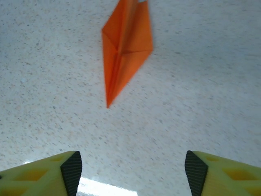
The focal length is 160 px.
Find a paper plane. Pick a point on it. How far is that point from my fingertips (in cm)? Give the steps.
Where the fingertips would meet: at (133, 159), depth ≈ 9.3 cm
Paper plane: at (124, 49), depth ≈ 28.1 cm
Ahead = object depth − fingertip depth = 28.1 − 9.3 = 18.8 cm
Right of the fingertips ≈ -1.3 cm
Down from the fingertips ≈ -12.3 cm
Total distance = √(ahead² + right² + down²) = √(18.8² + (-1.3)² + (-12.3)²) = 22.5 cm
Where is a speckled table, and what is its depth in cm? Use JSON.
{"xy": [195, 102], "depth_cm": 29.0}
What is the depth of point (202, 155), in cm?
8.0
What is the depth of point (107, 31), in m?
0.275
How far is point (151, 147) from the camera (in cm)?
28.2
